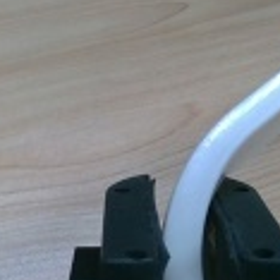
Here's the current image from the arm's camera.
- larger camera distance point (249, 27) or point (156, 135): Point (249, 27)
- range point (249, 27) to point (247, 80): 0.035 metres
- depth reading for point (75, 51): 0.230 metres
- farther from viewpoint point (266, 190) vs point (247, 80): Point (247, 80)
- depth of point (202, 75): 0.228 metres
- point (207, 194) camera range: 0.094 metres
